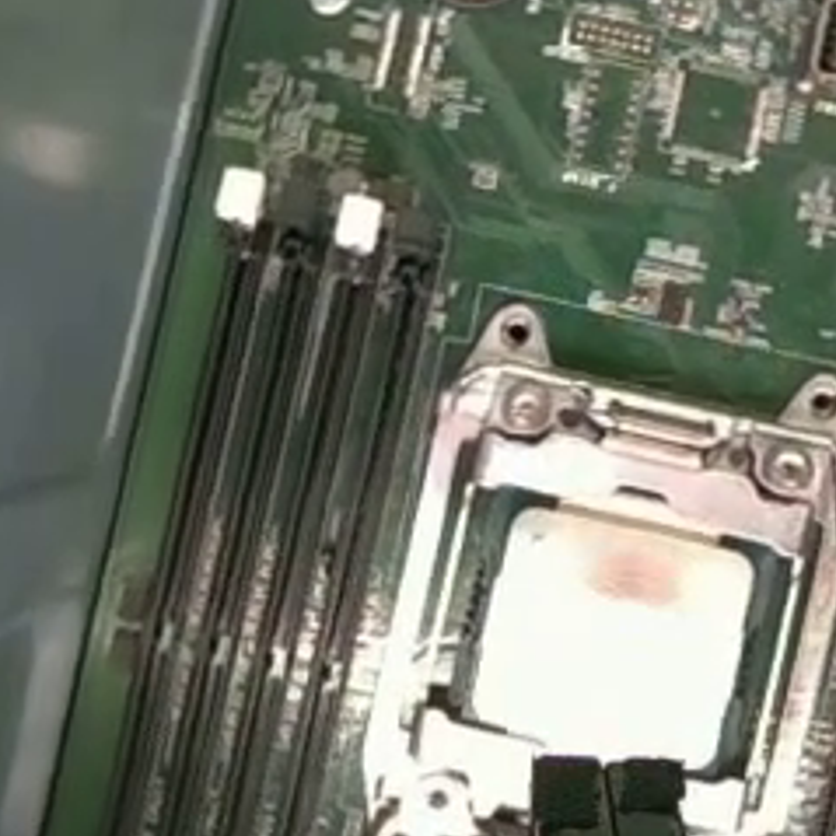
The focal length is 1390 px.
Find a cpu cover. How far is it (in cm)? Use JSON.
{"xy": [648, 445], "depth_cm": 24.0}
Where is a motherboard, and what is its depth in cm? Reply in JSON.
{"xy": [715, 99], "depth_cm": 24.7}
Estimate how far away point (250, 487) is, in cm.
24.5
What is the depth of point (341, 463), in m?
0.246
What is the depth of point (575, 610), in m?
0.237
